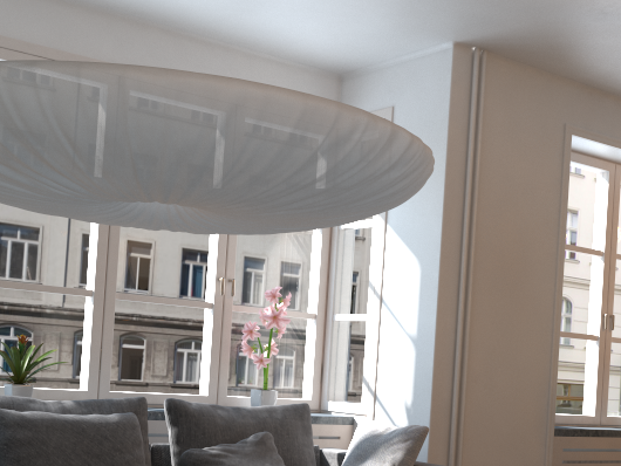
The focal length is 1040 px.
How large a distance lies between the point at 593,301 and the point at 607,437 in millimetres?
23063

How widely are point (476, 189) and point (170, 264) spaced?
4984 centimetres

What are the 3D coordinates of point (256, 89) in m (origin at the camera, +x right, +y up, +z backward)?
(-0.11, 0.29, -2.20)

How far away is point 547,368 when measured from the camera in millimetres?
5743

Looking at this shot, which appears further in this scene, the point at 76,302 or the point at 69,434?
the point at 76,302

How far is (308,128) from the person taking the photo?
2290 mm

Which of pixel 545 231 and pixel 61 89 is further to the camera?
pixel 545 231

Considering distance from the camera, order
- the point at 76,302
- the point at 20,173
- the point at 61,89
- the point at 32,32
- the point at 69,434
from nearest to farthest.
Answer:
the point at 61,89
the point at 20,173
the point at 69,434
the point at 32,32
the point at 76,302

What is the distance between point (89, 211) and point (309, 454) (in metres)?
2.54

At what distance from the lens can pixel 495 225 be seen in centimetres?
556

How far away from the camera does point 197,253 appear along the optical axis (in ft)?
180

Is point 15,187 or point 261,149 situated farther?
point 15,187

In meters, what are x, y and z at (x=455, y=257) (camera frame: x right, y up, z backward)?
(0.75, -0.12, -5.38)

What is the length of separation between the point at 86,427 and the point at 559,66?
319cm

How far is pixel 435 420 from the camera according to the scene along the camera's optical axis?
5226mm

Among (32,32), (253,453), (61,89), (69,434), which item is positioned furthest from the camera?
(32,32)

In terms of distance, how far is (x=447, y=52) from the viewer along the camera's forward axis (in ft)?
18.0

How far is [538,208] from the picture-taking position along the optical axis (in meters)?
5.77

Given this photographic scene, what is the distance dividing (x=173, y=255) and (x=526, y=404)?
1959 inches

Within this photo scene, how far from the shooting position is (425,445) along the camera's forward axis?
17.1 feet

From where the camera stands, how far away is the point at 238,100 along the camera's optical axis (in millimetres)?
2191

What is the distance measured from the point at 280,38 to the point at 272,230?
2.81m

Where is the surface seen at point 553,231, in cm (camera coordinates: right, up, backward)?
(137, 1, -583)
